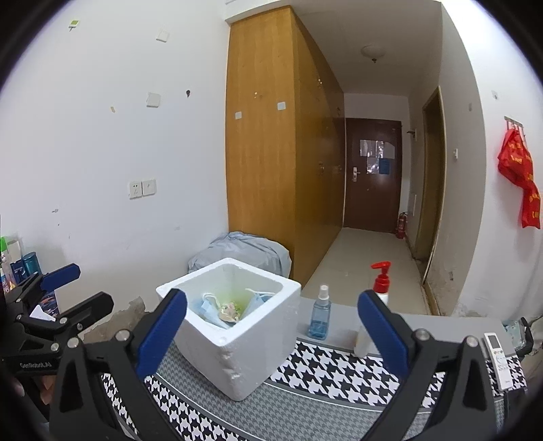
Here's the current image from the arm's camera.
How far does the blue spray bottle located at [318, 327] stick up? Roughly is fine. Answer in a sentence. The blue spray bottle located at [318, 327] rises 12cm from the table.
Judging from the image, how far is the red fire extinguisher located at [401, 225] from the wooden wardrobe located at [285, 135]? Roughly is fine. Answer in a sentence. The 3D distance between the red fire extinguisher located at [401, 225] and the wooden wardrobe located at [285, 135] comes to 285cm.
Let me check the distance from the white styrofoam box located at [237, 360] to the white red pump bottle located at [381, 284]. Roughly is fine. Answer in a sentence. The direct distance between the white styrofoam box located at [237, 360] and the white red pump bottle located at [381, 284] works out to 25cm.
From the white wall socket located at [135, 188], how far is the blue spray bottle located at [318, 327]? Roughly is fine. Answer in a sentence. Going straight from the white wall socket located at [135, 188] to the blue spray bottle located at [318, 327] covers 109cm.
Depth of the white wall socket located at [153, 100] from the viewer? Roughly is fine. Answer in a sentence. In this image, the depth of the white wall socket located at [153, 100] is roughly 90cm.
